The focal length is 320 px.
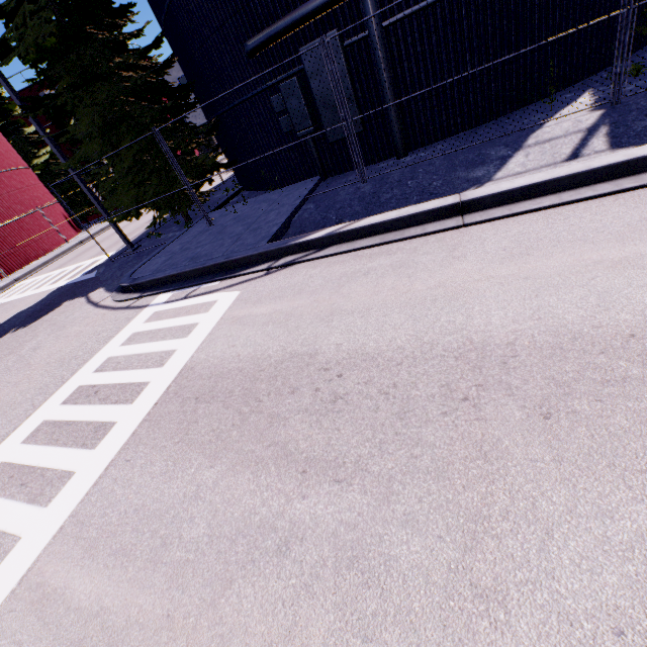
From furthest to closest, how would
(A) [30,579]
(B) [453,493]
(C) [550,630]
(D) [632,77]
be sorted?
(D) [632,77] → (A) [30,579] → (B) [453,493] → (C) [550,630]

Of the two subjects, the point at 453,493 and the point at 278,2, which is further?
the point at 278,2

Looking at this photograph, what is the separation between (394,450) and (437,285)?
2.34 meters

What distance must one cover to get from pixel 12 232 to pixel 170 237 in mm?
20898

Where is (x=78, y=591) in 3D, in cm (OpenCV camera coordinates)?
(-204, 224, 270)

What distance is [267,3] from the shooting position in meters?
8.30

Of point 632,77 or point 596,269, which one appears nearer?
point 596,269

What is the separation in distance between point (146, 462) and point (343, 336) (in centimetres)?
266

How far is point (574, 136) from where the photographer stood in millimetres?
6332

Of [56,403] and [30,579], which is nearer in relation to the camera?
[30,579]

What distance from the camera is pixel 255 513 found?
8.77 feet

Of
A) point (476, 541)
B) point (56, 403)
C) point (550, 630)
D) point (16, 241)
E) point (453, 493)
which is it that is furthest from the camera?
point (16, 241)

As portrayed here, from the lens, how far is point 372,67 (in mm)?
8430

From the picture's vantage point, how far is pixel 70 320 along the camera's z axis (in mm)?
9070

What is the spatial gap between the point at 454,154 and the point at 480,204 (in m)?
3.45

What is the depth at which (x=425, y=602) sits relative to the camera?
1874mm

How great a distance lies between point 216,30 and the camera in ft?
31.2

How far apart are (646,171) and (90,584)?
25.4ft

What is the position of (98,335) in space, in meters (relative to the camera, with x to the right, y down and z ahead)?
(-5.11, 0.26, 7.34)

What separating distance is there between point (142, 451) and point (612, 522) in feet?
13.9

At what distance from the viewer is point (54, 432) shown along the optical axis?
4797 mm

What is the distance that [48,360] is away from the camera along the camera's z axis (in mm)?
7262

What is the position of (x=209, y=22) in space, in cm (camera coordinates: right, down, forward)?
(-333, -880, 947)
